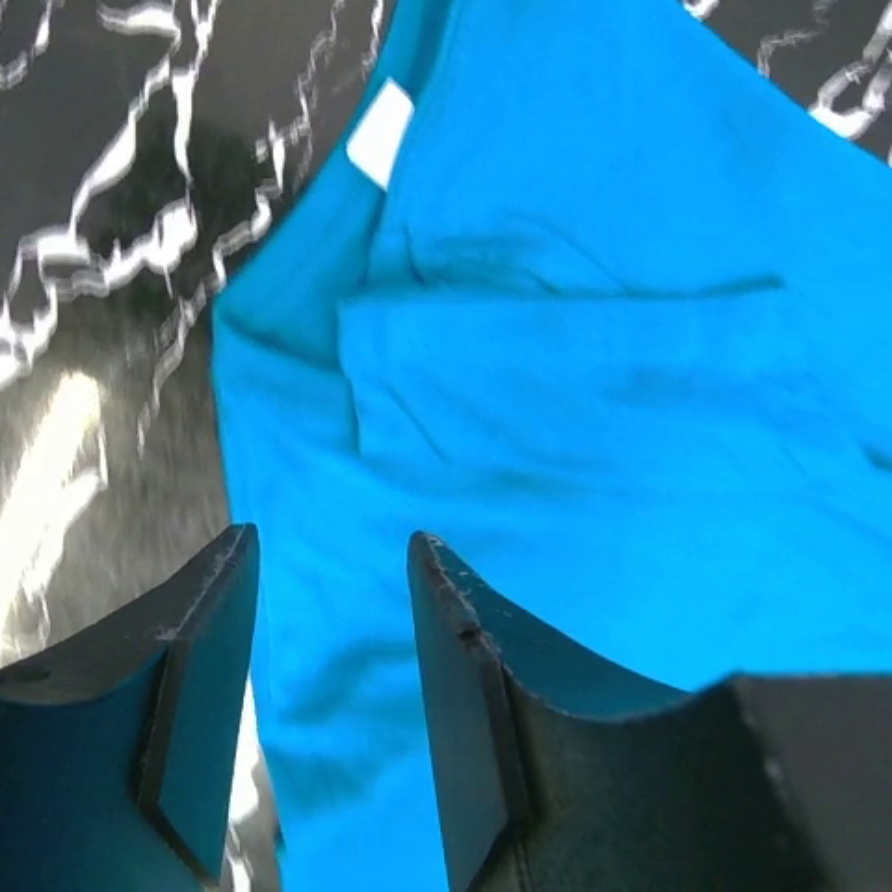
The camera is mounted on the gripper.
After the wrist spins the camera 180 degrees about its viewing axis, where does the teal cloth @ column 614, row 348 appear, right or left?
left
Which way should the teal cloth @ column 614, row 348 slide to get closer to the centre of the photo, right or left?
left
